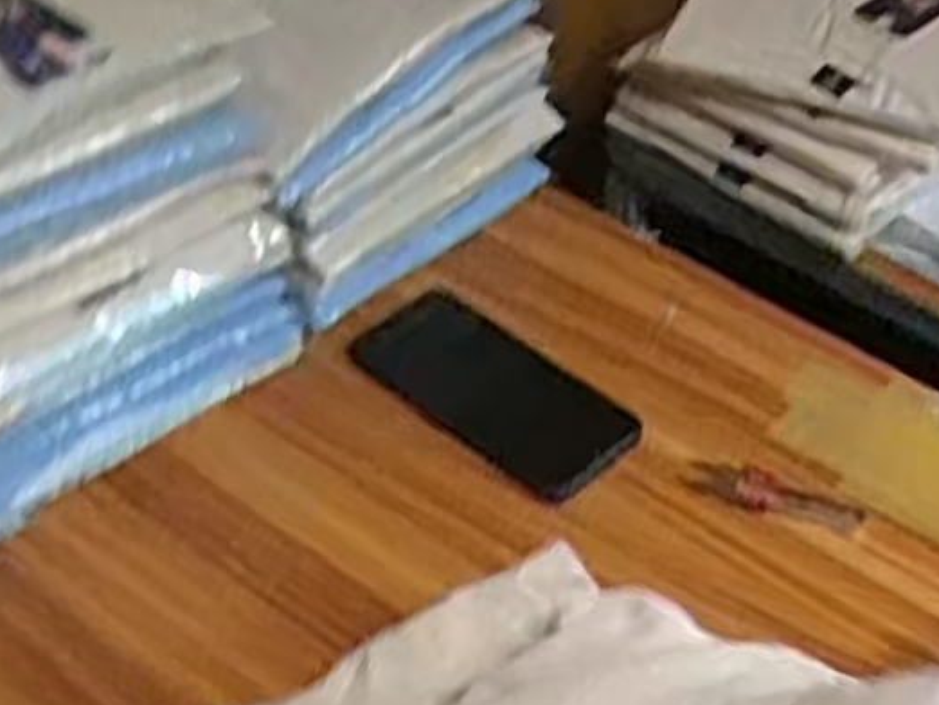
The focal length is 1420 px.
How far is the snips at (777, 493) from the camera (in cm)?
79.8
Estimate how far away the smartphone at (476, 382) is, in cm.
83.1
